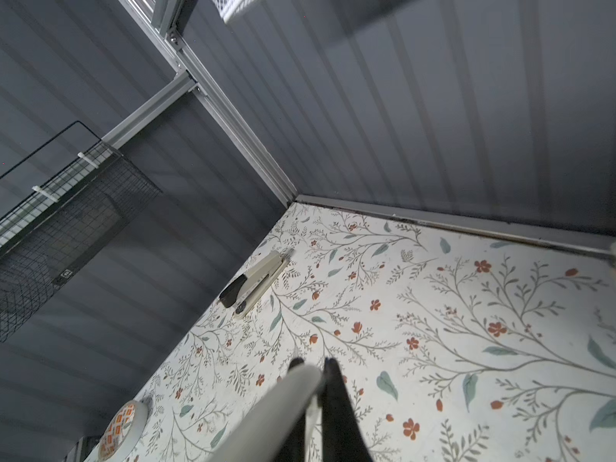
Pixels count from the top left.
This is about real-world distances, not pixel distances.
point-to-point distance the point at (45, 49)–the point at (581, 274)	0.858 meters.
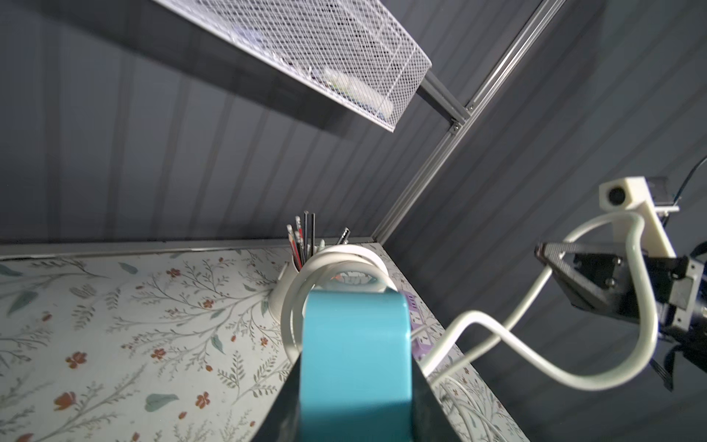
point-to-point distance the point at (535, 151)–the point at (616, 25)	0.267 meters.
